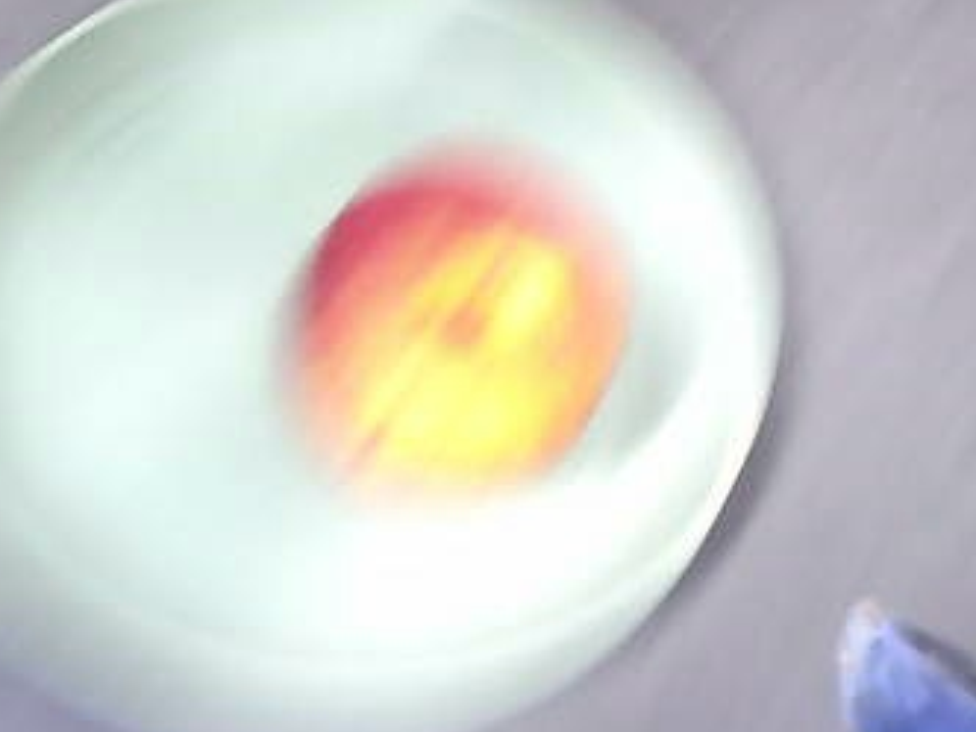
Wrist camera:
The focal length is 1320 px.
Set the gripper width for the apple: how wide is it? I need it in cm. About 6.4 cm.
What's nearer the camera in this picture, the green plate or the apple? The apple is in front.
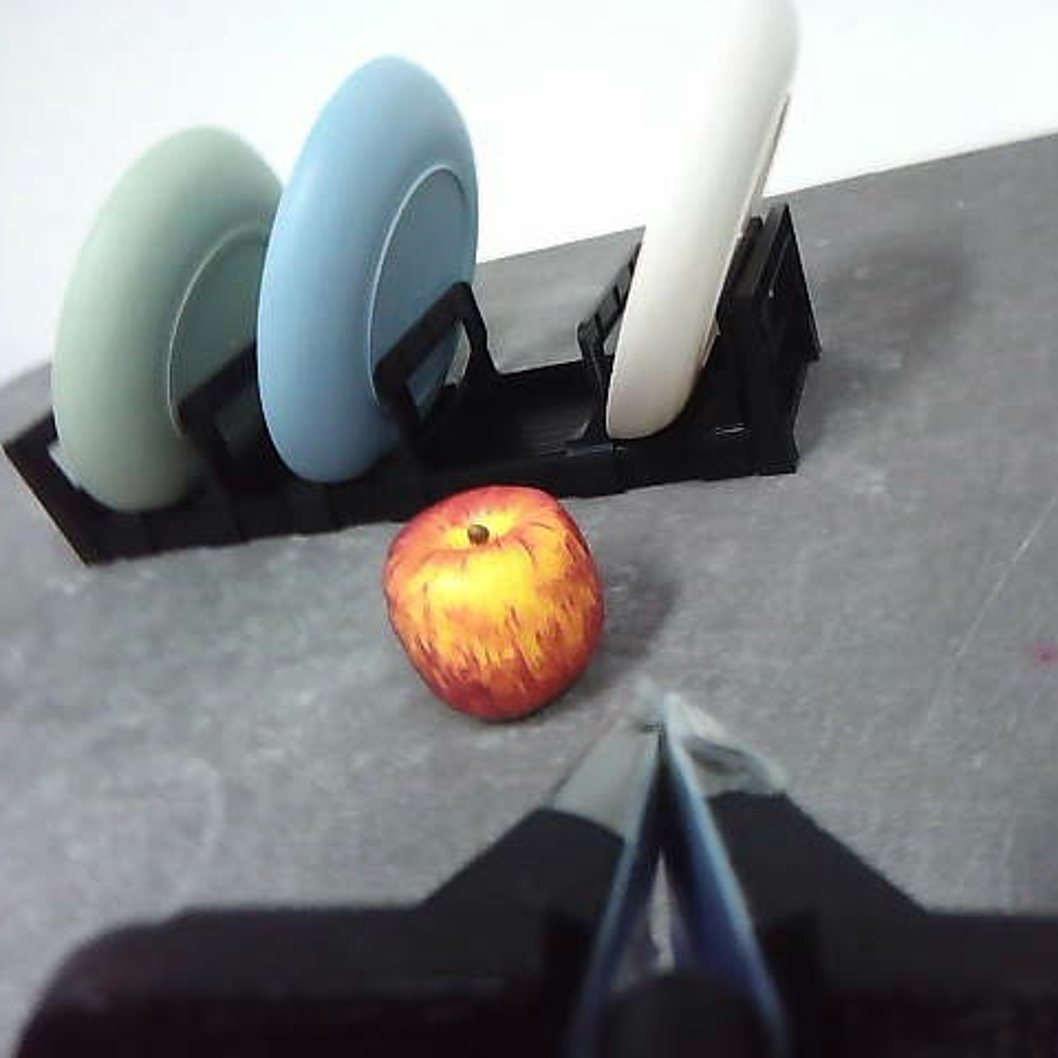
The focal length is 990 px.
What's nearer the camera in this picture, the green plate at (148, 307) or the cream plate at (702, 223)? The cream plate is in front.
